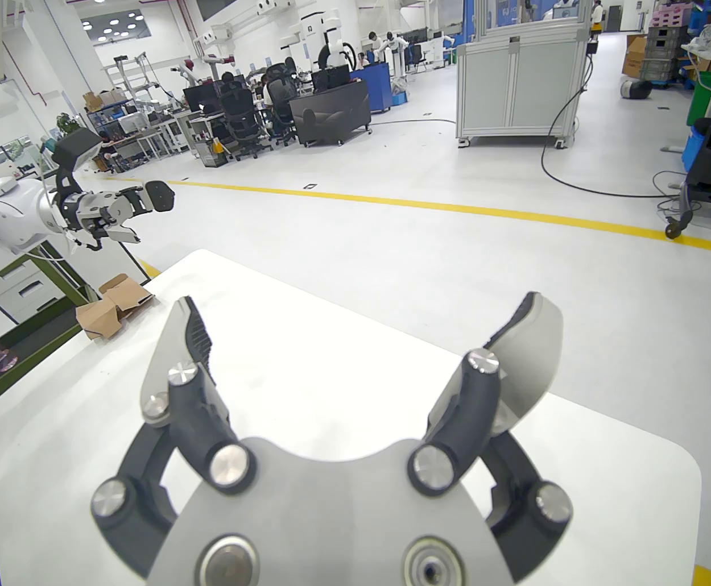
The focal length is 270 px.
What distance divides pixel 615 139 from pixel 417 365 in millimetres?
3418

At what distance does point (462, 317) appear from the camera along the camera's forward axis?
1201 millimetres

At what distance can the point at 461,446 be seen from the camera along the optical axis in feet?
0.218

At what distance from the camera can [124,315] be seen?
1.900 feet

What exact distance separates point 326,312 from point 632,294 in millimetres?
1392

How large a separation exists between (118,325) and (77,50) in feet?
16.561

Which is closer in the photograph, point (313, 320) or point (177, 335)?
point (177, 335)

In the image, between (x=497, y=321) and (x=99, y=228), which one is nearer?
(x=99, y=228)

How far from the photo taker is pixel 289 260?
173.0 centimetres

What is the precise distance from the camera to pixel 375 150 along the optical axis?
3.091 meters

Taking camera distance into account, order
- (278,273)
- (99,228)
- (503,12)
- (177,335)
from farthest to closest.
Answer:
(503,12), (278,273), (99,228), (177,335)

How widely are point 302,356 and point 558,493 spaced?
1.341 ft

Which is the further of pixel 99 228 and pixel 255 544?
pixel 99 228

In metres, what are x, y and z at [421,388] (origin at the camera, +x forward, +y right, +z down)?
(0.372, 0.088, 0.126)

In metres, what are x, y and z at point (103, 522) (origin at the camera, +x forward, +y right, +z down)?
(0.053, -0.054, 0.050)

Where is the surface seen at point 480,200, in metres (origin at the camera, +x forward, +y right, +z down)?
(1.908, 0.906, -0.677)

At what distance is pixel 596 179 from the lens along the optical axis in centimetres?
185.9

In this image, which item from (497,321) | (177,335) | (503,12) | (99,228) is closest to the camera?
(177,335)

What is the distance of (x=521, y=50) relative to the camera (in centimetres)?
202.6

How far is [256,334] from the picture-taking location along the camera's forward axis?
49.4 centimetres

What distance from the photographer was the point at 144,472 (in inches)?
2.58

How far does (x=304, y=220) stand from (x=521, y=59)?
2.304 metres

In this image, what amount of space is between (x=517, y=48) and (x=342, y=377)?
3.065m
